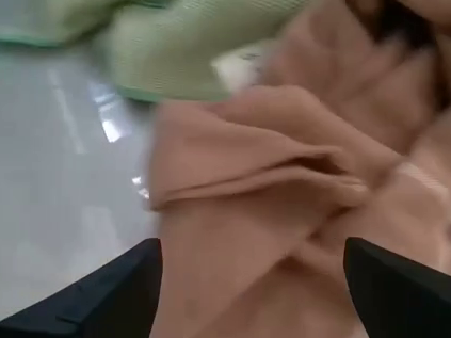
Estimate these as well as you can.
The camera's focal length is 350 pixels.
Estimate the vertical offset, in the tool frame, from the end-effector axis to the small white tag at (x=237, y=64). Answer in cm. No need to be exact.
up 6 cm

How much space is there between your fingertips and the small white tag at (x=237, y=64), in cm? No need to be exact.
about 16 cm

